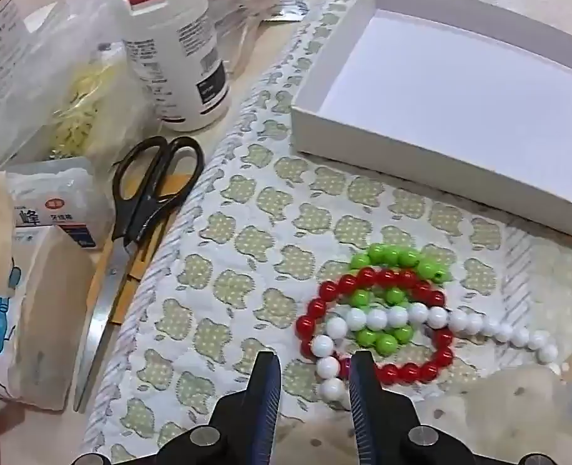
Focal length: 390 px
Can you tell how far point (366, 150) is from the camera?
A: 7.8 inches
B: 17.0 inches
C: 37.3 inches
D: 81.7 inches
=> A
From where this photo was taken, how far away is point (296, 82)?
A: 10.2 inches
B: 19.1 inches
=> A
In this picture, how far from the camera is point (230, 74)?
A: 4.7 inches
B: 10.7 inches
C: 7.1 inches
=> B
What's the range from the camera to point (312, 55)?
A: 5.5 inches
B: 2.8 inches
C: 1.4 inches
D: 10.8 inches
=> D
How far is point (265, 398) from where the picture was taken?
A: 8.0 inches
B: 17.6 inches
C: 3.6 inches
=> C
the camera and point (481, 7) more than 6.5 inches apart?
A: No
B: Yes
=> B
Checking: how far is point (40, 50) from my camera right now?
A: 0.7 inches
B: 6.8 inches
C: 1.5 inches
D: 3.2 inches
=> B
